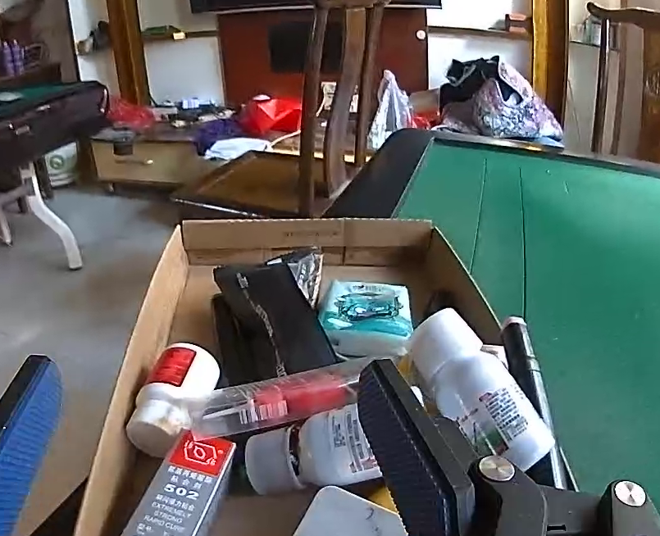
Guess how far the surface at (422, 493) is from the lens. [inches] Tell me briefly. From the lens, the surface at (422, 493) is about 3.2 in away.
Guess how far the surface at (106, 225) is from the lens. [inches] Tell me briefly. From the lens, the surface at (106, 225) is about 86.4 in away.
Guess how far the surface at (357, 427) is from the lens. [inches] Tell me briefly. From the lens, the surface at (357, 427) is about 7.9 in away.
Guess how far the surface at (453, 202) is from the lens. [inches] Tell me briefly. From the lens, the surface at (453, 202) is about 21.4 in away.
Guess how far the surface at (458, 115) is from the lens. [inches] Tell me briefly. From the lens, the surface at (458, 115) is about 77.2 in away.
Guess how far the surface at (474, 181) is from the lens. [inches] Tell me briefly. From the lens, the surface at (474, 181) is about 23.7 in away.
